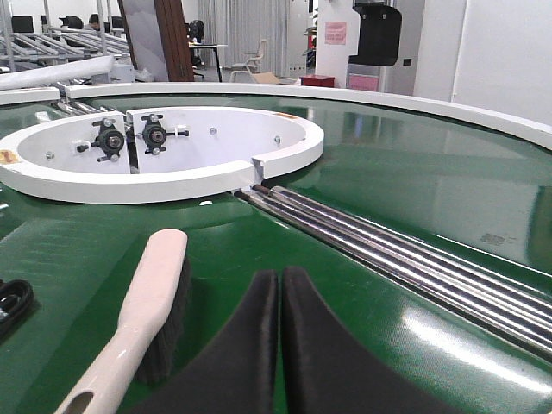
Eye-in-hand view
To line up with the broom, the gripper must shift left.
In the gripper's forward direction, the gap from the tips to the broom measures 16.5 cm.
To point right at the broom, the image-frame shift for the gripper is down.
